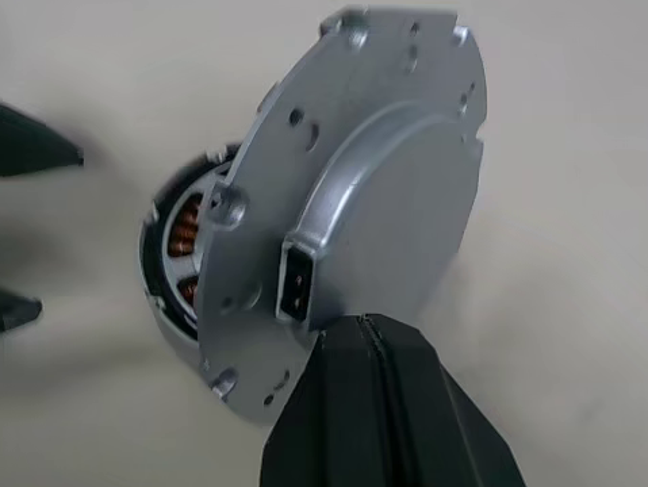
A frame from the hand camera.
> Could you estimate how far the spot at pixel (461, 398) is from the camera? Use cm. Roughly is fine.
7 centimetres.
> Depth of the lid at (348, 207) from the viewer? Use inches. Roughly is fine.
4 inches.
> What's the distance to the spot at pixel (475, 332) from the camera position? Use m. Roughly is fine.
0.18 metres.
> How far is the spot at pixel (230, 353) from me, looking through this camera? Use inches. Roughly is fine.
4 inches.
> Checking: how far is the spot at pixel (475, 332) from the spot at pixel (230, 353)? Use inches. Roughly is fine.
4 inches.
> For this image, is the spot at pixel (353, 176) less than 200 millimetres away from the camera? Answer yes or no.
Yes.
